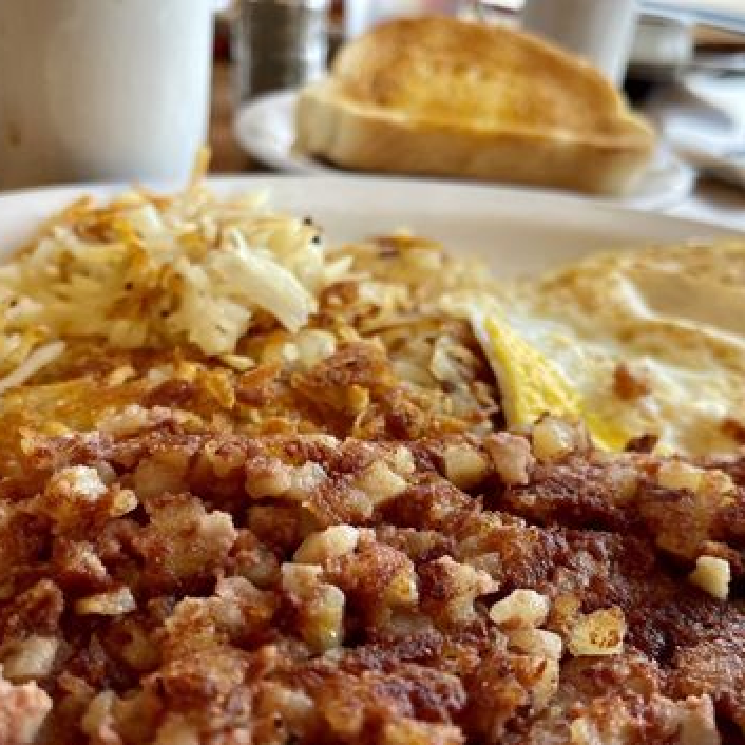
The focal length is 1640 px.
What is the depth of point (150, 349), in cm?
41.8
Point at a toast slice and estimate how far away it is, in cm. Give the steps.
Location: (473, 110)
Endpoints: (304, 89), (651, 131)
Size in the image = sqrt((651 - 304)**2 + (131 - 89)**2) = 350 px
Physical size ~ 12.2 cm
Distance = focal length * physical size / size in the image = 1640 * 12.2 / 350 = 57.2 cm
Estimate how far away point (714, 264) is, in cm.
48.8
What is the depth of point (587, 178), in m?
0.564
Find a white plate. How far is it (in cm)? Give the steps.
Location: (281, 153)
Endpoints: (235, 127), (691, 190)
Size in the image = sqrt((691 - 235)**2 + (190 - 127)**2) = 460 px
Physical size ~ 16.0 cm
Distance = focal length * physical size / size in the image = 1640 * 16.0 / 460 = 57.0 cm
